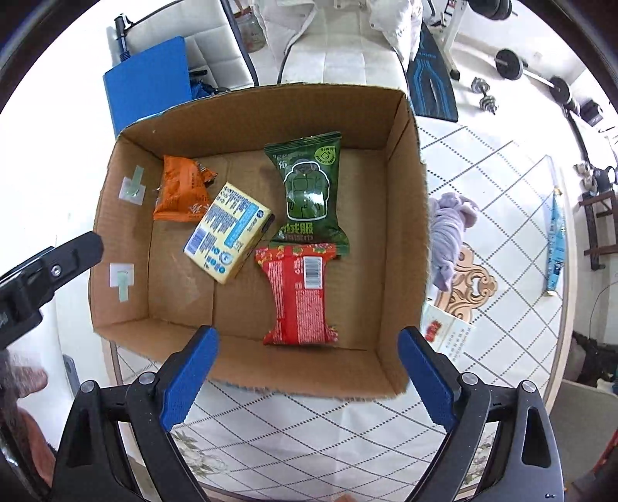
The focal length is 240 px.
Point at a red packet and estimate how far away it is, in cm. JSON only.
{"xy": [299, 294], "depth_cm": 23.2}
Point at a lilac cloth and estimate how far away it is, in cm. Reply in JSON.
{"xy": [450, 231], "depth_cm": 21.8}
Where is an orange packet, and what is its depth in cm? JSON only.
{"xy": [181, 189], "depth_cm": 23.7}
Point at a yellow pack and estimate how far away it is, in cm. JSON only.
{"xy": [228, 231], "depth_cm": 23.6}
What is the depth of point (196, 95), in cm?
58.2
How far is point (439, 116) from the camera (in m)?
0.89
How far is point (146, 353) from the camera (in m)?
0.17
